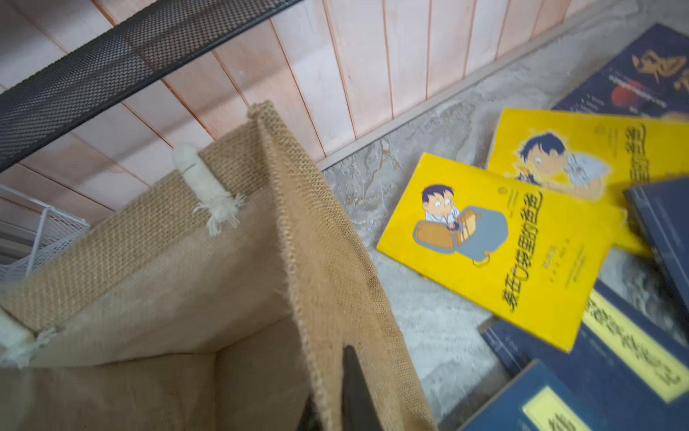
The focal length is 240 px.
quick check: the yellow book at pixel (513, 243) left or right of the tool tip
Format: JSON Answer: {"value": "right"}
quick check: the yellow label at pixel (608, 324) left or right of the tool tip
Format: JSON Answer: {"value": "right"}
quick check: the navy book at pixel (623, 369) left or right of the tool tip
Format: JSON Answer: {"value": "right"}
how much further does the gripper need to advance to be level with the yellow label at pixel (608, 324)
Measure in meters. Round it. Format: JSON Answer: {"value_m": 0.10}
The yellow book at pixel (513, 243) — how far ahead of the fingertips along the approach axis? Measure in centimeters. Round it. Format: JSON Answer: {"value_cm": 17}
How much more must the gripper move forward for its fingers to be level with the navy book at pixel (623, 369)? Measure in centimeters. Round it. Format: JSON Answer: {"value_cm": 8}
